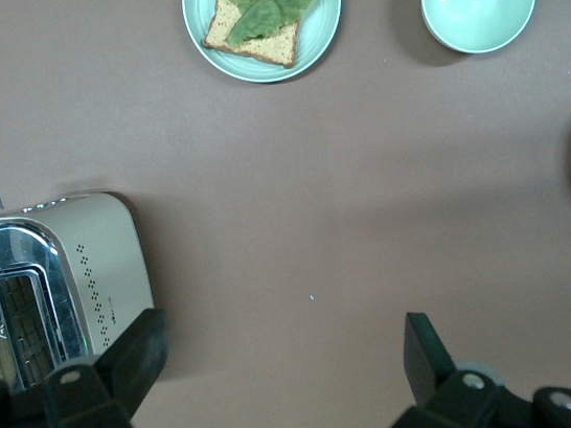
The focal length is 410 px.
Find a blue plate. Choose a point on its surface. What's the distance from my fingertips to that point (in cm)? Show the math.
Where the fingertips would meet: at (286, 334), depth ≈ 16.4 cm
Blue plate: at (319, 25), depth ≈ 52.0 cm
Ahead = object depth - fingertip depth = 52.0 - 16.4 = 35.6 cm
Right of the fingertips ≈ 2.0 cm
Down from the fingertips ≈ -26.2 cm
Straight-line distance = √(ahead² + right² + down²) = √(35.6² + 2.0² + (-26.2)²) = 44.2 cm
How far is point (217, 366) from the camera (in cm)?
58.7
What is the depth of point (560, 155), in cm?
54.9
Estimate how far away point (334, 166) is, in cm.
55.0
